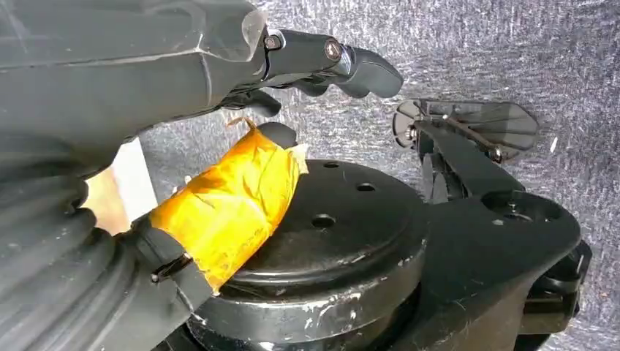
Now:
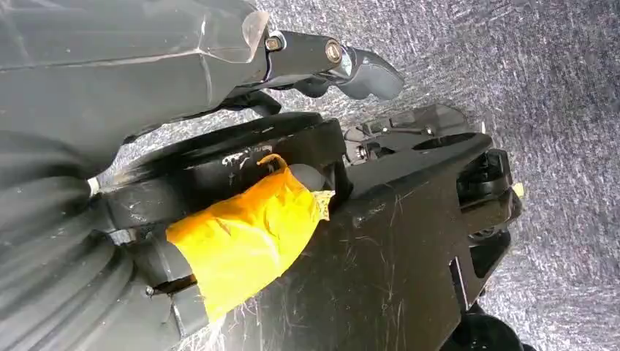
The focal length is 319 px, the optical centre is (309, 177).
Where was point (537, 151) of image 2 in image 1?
[604, 186]
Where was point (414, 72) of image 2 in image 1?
[501, 59]
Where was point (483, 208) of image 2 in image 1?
[545, 315]
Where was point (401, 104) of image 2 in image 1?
[471, 90]
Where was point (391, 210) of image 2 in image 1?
[455, 340]
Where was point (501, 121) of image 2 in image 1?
[578, 142]
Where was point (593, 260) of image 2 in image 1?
[609, 301]
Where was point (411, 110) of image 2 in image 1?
[480, 100]
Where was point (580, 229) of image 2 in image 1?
[611, 271]
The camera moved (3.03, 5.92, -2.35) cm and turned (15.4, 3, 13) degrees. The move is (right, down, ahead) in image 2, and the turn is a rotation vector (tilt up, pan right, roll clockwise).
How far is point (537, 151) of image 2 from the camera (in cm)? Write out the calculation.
Match in image 1: (604, 186)
Lens distortion: small
Corrected for the turn = (604, 186) rotated by (-15.4, -3, -13) degrees = (583, 207)
Shift in y = 207 − 151 = 56 px
Pixels from centre = 207 − 177 = 30 px
Depth = (focal length × move down − pixels from centre × move ahead) ÷ shift = (319 × 5.92 − 30 × (-2.35)) ÷ 56 = (1888.48 − (-70.5)) ÷ 56 = 1958.98 ÷ 56 = 35.0 cm
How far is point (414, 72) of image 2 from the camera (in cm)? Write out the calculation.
Match in image 1: (501, 59)
Lens distortion: small
Corrected for the turn = (501, 59) rotated by (-15.4, -3, -13) degrees = (447, 117)
Shift in y = 117 − 72 = 45 px
Pixels from centre = 117 − 177 = -60 px
Depth = (focal length × move down − pixels from centre × move ahead) ÷ shift = (319 × 5.92 − (-60) × (-2.35)) ÷ 45 = (1888.48 − 141) ÷ 45 = 1747.48 ÷ 45 = 38.8 cm
